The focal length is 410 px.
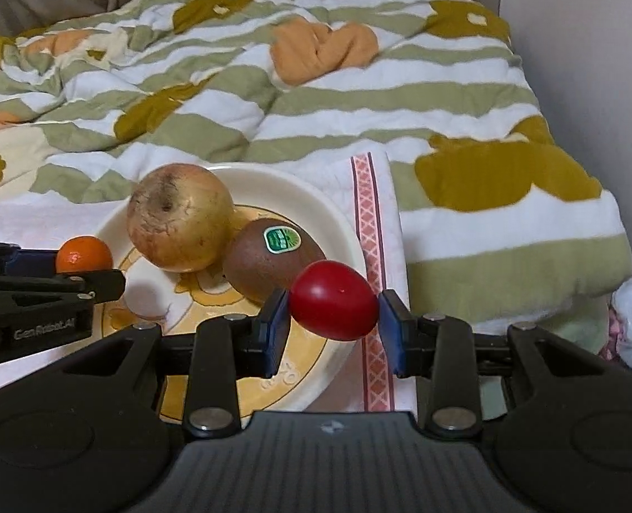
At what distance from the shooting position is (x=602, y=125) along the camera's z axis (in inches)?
25.30

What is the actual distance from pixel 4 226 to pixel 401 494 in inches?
17.78

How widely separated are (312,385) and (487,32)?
0.884 metres

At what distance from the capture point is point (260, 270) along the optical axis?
0.241 metres

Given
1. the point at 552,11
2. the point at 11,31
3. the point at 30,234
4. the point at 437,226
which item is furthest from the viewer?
the point at 11,31

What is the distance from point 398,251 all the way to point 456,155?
252 millimetres

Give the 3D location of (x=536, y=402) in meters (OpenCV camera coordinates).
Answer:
(0.036, 0.026, 0.059)

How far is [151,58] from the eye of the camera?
0.837 m

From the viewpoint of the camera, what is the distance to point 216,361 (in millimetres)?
82

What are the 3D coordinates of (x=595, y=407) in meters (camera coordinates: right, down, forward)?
(0.045, 0.027, 0.054)

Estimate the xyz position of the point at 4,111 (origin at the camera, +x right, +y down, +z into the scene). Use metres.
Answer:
(-0.764, -0.316, 0.751)

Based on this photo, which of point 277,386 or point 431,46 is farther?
point 431,46

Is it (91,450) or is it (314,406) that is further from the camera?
(314,406)

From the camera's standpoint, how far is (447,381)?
0.239 ft

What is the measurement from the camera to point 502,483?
0.046m

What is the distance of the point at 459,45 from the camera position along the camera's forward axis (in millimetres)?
734

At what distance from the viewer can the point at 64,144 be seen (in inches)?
26.79

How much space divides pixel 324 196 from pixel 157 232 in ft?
0.365

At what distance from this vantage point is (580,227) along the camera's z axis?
380mm

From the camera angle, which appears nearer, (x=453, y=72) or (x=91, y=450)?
(x=91, y=450)

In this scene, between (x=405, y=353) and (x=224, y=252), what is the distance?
18.2 centimetres

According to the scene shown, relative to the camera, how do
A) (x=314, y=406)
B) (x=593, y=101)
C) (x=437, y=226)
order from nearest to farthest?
(x=314, y=406) → (x=437, y=226) → (x=593, y=101)

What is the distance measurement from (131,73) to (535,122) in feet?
2.736
